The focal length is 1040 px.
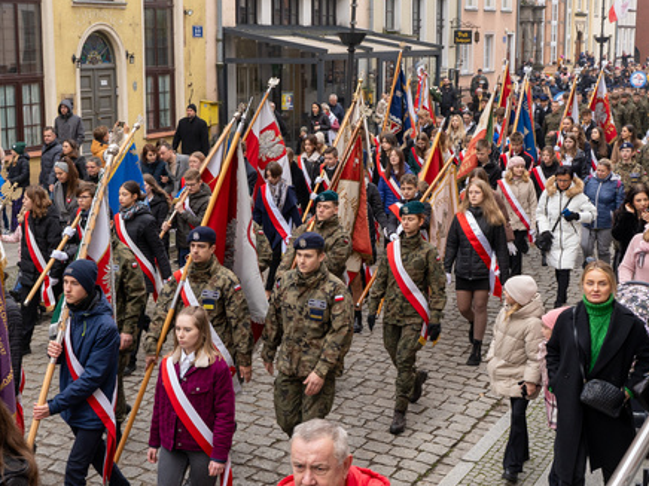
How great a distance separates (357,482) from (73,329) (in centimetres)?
312

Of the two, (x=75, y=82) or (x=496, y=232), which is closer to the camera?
(x=496, y=232)

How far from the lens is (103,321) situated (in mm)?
6601

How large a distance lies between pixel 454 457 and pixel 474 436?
549 mm

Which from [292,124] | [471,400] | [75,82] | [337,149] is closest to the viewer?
[471,400]

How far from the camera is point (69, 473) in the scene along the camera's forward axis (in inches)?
249

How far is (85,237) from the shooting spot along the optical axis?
7927 millimetres

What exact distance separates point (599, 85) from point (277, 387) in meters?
15.5

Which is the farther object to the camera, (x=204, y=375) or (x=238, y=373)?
(x=238, y=373)

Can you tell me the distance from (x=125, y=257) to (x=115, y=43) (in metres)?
13.8

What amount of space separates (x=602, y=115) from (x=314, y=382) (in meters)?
16.0

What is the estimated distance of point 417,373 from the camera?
362 inches

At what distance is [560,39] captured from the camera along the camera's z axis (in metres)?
56.4

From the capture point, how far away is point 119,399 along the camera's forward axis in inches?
302

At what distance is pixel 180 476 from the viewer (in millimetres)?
6291

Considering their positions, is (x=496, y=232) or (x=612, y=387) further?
(x=496, y=232)

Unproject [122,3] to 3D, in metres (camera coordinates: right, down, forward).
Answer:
(-4.38, -5.21, 22.21)

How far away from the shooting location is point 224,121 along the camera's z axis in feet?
86.4

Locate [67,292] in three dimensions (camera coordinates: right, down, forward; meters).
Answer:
(-1.61, 0.31, 6.45)

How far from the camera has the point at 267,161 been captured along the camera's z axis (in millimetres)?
12856

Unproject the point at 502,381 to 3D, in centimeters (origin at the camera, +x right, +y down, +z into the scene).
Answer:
(128, 100, 767)

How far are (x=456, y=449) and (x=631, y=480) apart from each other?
5.17 metres

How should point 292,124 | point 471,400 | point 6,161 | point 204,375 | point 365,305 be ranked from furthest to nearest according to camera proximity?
1. point 292,124
2. point 6,161
3. point 365,305
4. point 471,400
5. point 204,375
